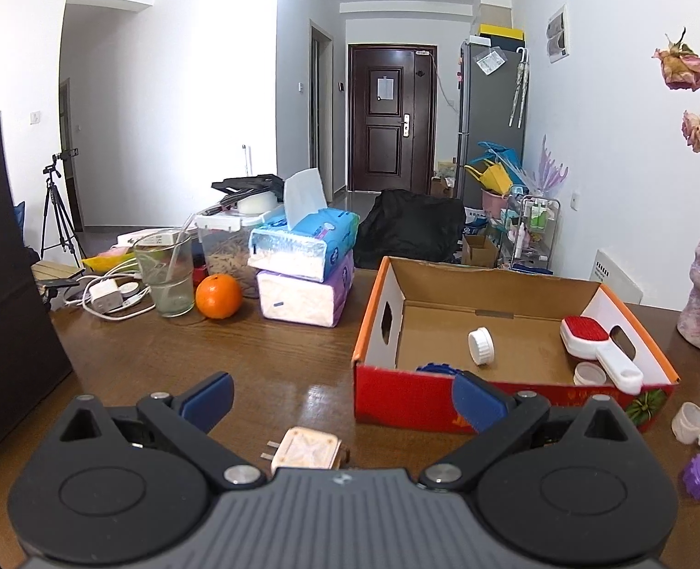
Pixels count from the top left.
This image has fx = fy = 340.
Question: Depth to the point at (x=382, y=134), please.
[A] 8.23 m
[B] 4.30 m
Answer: [B]

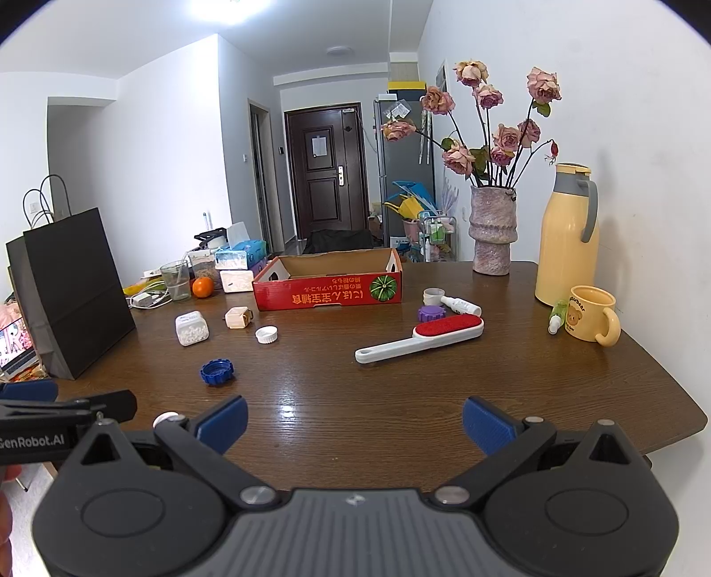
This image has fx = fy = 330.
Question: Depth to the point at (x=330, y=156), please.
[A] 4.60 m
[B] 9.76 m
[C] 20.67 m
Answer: [A]

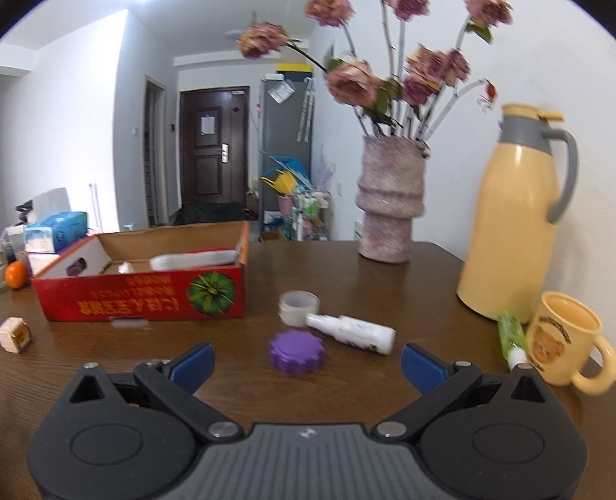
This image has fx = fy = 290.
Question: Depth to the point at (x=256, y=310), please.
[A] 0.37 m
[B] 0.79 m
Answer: [A]

